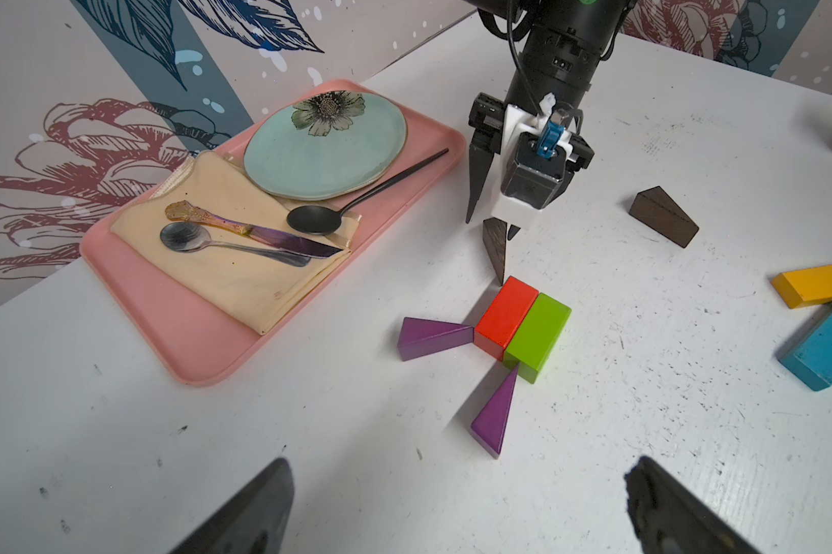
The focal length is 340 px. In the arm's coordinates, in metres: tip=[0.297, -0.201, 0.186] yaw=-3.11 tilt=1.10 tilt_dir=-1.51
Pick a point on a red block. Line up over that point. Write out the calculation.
Red block: pixel (507, 312)
Going straight down, the gripper lands at: (473, 514)
Error right in the image ≈ 0.031 m
Error up in the image ≈ 0.131 m
Image right, in the arm's axes = (cos(yaw), sin(yaw)) = (cos(-3.11), sin(-3.11)) = (-1.000, -0.032)
Image up, in the arm's axes = (-sin(yaw), cos(yaw)) = (0.032, -1.000)
Move = error right · image right + error up · image up = 0.031 · (-1.000, -0.032) + 0.131 · (0.032, -1.000) = (-0.027, -0.132) m
Target = tip + move = (0.297, -0.201) + (-0.027, -0.132) = (0.270, -0.333) m
Distance to move = √((-0.027)² + (-0.132)²) = 0.135 m
Lined up before the move (within 0.02 m)? 0.135 ≥ 0.02, so no
